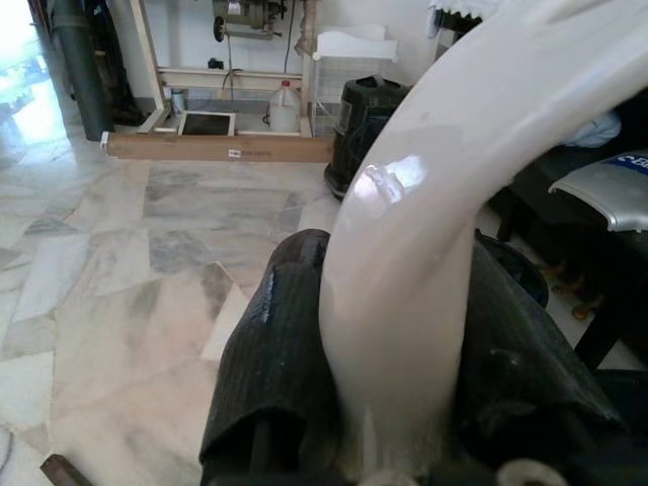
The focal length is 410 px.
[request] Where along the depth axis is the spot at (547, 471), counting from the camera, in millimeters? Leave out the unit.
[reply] 75
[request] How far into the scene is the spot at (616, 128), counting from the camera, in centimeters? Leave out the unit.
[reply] 82.3
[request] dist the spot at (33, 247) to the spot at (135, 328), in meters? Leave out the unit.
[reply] 0.491
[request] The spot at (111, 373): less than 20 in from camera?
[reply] no
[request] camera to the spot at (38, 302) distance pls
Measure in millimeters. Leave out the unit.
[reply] 1013
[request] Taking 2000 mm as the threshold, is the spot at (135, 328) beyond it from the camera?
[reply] no
